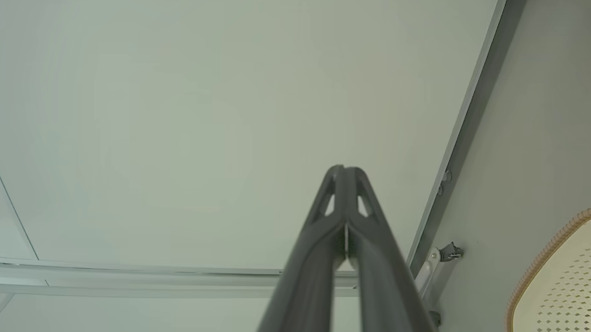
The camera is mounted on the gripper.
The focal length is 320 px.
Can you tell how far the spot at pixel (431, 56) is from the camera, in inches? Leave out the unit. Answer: 26.7
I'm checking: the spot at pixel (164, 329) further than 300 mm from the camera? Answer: Yes.
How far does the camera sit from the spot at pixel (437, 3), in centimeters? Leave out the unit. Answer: 61.8
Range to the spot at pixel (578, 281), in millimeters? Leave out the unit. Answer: 399
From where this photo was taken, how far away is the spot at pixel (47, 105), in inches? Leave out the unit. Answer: 30.3
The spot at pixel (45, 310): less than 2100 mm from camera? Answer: Yes.
